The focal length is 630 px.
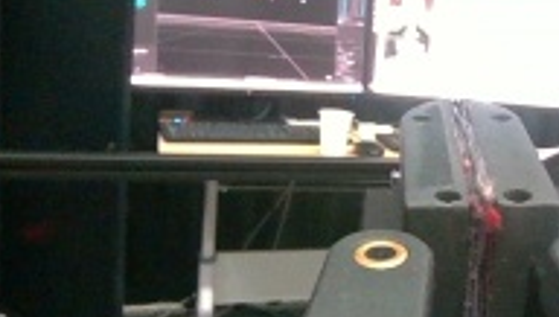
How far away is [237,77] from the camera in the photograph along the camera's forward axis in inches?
61.93

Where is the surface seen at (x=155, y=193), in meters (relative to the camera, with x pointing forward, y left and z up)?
(2.047, 0.365, -0.104)

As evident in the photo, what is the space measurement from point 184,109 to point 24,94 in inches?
15.36

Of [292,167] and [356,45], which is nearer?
[292,167]

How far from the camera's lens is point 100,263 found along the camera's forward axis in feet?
5.518

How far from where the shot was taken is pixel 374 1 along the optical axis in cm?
160.1

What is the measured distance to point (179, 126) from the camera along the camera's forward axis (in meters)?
1.484

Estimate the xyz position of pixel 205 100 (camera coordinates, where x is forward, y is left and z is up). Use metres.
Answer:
(1.712, 0.184, 0.154)

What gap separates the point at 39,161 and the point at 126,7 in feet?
1.866

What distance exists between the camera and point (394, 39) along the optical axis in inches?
64.12

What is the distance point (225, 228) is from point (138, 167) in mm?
886

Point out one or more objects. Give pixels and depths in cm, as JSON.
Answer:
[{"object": "desk", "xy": [260, 141], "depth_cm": 144.8}]

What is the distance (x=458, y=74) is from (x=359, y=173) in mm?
693

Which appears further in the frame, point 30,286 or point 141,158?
point 30,286

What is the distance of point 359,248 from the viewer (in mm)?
74

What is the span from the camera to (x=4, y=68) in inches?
69.69

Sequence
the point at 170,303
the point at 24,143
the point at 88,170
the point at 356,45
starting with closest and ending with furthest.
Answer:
1. the point at 88,170
2. the point at 356,45
3. the point at 24,143
4. the point at 170,303

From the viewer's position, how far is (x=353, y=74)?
1627 millimetres
